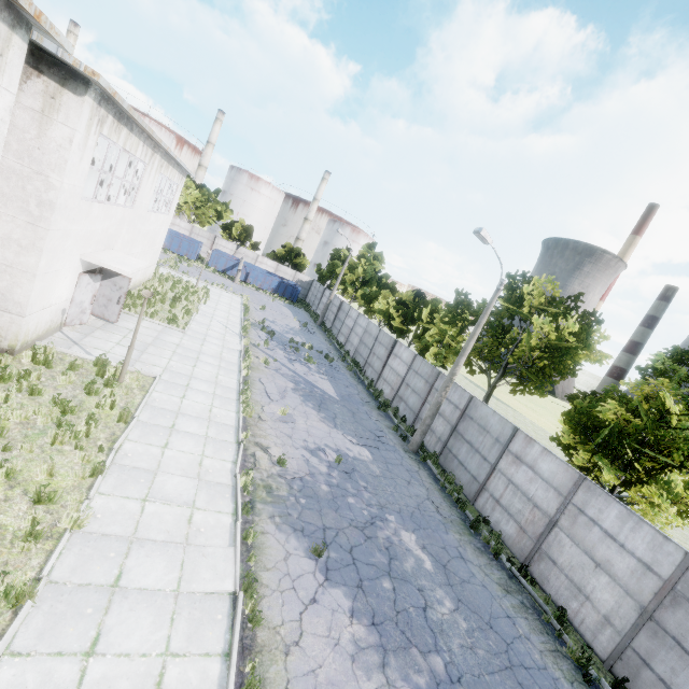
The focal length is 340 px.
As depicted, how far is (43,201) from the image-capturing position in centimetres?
930

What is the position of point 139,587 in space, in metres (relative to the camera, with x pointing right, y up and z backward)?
(-3.53, -4.18, -5.93)

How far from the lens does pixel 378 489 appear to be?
1220 cm

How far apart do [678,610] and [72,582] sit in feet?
42.1

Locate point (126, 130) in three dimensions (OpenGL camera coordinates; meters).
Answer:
(-7.56, 7.41, -11.95)

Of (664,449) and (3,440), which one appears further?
(664,449)

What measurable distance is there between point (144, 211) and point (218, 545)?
55.0 ft

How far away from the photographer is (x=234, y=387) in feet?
48.5

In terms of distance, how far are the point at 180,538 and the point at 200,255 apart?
46888mm

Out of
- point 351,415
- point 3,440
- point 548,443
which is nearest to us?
point 3,440

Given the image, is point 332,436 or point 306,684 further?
point 332,436

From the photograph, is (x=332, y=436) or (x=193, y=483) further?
(x=332, y=436)

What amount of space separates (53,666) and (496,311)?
23.1 meters

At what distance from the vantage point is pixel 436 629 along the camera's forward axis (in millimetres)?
7781

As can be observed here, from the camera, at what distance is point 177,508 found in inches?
305

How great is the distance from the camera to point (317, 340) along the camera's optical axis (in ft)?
101

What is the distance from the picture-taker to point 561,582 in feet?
34.4

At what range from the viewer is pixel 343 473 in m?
12.2

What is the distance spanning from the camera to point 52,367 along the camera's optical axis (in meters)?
10.4

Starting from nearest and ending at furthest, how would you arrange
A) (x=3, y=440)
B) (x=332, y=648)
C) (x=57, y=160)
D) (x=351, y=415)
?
(x=332, y=648) < (x=3, y=440) < (x=57, y=160) < (x=351, y=415)

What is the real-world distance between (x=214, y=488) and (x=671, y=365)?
1487 cm

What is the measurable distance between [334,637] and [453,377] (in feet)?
37.5

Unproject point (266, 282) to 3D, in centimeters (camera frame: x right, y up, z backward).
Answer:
(-1007, 799, -4447)
